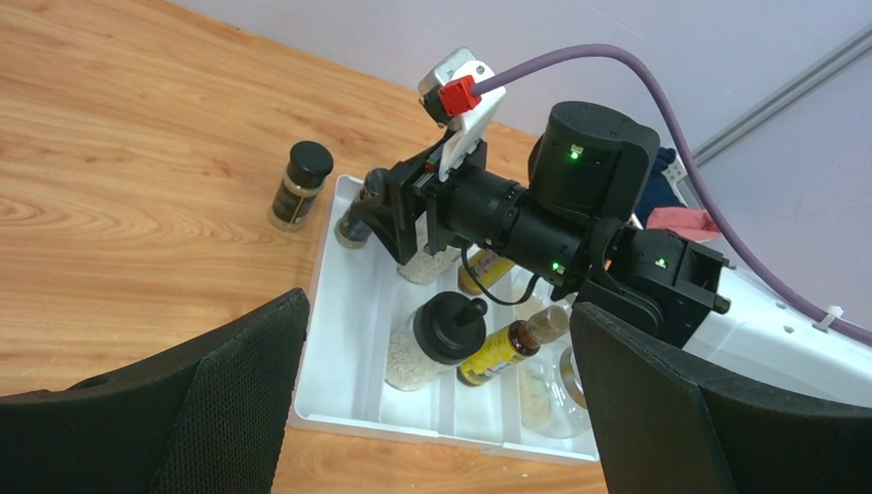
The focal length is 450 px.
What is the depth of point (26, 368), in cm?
31.9
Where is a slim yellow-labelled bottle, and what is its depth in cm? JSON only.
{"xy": [492, 267], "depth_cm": 51.0}
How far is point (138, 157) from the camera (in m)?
0.437
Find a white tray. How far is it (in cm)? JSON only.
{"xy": [347, 403], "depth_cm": 42.1}
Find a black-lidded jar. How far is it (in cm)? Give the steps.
Location: (310, 164)
Opposite edges: (282, 180), (317, 193)
Apparent size = √((317 − 282)² + (193 − 180)²) = 37 px
Physical size ≈ 3.5 cm
Depth = focal length × physical size ÷ apparent size = 450 × 3.5 ÷ 37 = 42.6 cm
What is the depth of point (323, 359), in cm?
43.0
